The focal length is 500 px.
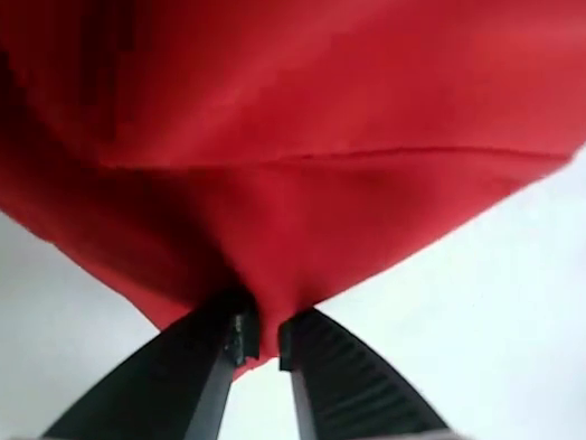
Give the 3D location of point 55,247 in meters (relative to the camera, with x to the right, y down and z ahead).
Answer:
(-0.054, 0.006, 0.113)

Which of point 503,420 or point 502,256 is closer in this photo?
point 502,256

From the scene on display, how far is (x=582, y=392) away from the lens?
119mm

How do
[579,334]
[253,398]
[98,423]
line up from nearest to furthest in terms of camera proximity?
1. [98,423]
2. [579,334]
3. [253,398]

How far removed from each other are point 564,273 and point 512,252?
0.011 m

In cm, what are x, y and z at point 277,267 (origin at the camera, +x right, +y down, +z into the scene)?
(-0.4, 1.1, 12.2)

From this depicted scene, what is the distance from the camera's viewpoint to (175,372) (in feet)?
0.314

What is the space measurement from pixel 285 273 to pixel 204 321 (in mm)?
23

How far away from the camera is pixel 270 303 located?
0.123 meters

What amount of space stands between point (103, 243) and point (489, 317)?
0.289 ft

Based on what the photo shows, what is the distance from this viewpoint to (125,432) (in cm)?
8.1

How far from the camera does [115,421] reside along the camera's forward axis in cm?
8.3

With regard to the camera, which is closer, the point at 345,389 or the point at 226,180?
the point at 345,389

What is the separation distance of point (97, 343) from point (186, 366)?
43 millimetres

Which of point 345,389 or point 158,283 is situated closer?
point 345,389

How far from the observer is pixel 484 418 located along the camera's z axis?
12.8 cm

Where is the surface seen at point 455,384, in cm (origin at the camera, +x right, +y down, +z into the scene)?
(4.0, 4.0, 12.2)

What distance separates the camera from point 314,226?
0.121 meters

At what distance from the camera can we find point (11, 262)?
0.116m

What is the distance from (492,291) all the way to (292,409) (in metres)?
0.062

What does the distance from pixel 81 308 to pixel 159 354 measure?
33 mm

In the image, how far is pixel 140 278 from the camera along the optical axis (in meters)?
0.120

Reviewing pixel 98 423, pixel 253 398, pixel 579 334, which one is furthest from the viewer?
pixel 253 398
